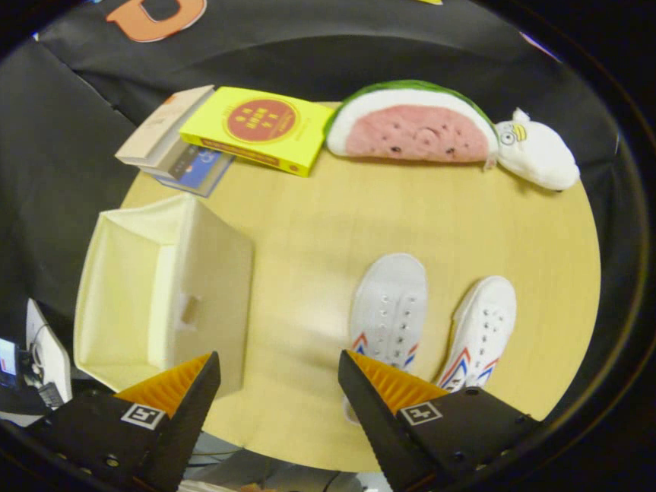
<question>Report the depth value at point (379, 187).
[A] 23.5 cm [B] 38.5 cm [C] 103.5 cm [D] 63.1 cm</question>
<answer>[B] 38.5 cm</answer>
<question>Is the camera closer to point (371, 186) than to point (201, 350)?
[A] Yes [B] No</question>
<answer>[B] No</answer>
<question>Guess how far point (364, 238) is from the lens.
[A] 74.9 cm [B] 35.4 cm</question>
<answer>[B] 35.4 cm</answer>
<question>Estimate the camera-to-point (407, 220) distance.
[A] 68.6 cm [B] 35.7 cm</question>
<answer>[B] 35.7 cm</answer>
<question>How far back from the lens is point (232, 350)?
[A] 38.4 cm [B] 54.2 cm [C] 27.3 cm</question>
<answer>[C] 27.3 cm</answer>
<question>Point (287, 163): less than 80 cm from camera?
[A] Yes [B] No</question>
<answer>[A] Yes</answer>
